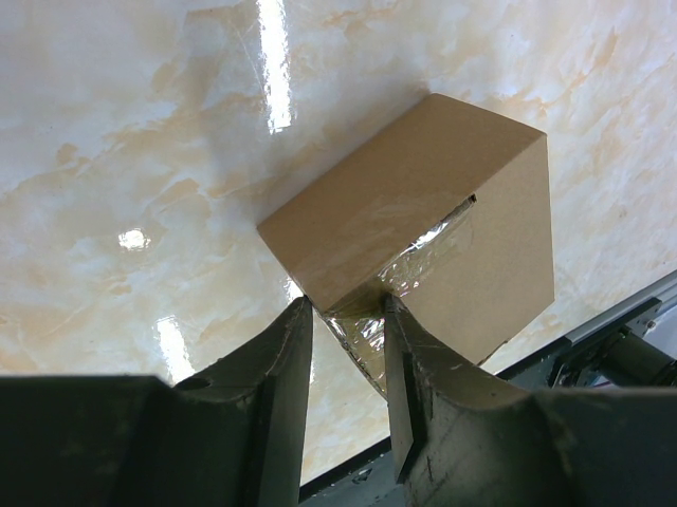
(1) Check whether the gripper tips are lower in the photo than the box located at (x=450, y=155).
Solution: Yes.
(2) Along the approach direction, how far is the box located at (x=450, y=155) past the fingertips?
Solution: Close to 46 mm.
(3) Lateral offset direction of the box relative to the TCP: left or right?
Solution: Confirmed: right.
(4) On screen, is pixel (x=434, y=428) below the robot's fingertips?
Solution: Yes.
